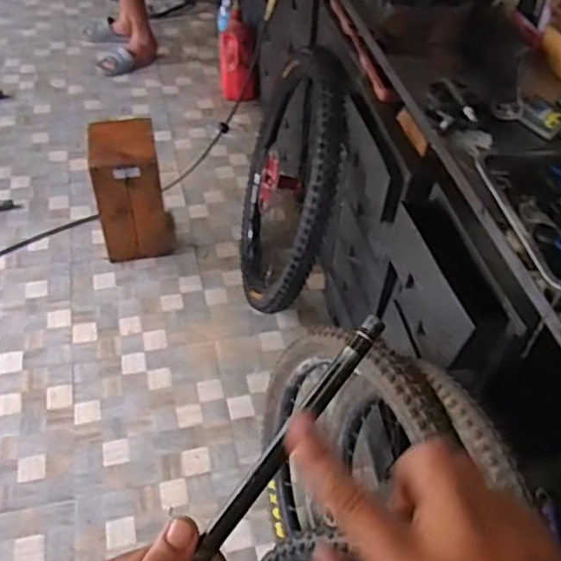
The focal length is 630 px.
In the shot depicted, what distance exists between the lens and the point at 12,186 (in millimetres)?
2255

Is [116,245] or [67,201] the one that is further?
[67,201]

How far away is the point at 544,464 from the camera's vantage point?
1.187 m

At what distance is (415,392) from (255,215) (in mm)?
1132

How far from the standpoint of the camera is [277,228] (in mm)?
1934

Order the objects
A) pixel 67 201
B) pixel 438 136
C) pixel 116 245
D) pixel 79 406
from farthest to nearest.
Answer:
1. pixel 67 201
2. pixel 116 245
3. pixel 79 406
4. pixel 438 136

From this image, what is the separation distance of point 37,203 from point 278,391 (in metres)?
1.262

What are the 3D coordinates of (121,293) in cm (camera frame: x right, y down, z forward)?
(-48.6, 4.0, 193.6)

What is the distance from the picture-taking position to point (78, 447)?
1.603m

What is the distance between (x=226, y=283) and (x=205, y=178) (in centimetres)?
47.4

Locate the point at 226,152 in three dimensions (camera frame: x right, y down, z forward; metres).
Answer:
(-0.211, -0.505, 2.481)

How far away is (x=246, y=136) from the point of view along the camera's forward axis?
2493mm

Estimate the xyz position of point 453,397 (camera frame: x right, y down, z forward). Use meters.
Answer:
(0.269, 0.182, 0.982)

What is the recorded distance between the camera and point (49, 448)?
5.238ft

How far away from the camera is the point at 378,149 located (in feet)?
4.275

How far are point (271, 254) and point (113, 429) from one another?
68.8cm

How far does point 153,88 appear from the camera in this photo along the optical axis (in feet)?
8.595

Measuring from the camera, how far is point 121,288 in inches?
76.81

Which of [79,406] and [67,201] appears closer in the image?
[79,406]

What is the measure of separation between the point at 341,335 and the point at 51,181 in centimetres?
148.9

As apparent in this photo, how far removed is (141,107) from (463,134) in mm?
1728

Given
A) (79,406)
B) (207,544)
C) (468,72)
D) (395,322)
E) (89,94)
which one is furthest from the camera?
(89,94)

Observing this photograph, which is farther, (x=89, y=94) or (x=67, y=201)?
(x=89, y=94)
